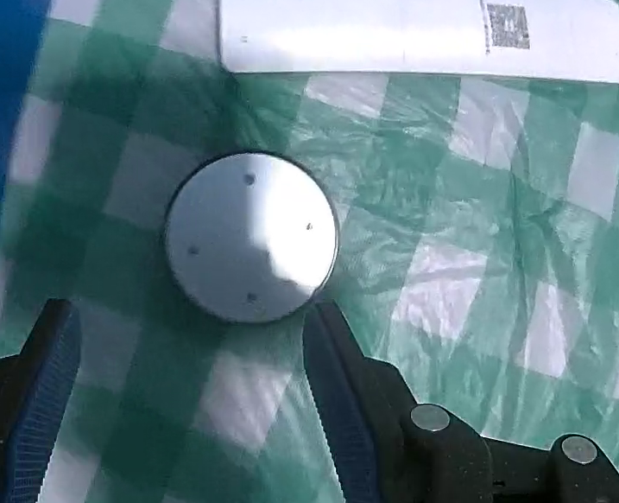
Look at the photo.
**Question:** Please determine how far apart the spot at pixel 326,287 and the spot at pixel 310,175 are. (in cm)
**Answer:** 4.3cm

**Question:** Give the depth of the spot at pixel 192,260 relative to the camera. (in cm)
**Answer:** 18.1cm

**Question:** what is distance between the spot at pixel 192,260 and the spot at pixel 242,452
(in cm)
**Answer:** 8.6cm

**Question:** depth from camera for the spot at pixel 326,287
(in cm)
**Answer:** 20.7cm

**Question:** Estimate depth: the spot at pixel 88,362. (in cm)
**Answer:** 20.1cm

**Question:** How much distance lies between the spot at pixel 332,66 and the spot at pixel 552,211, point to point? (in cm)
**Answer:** 11.1cm

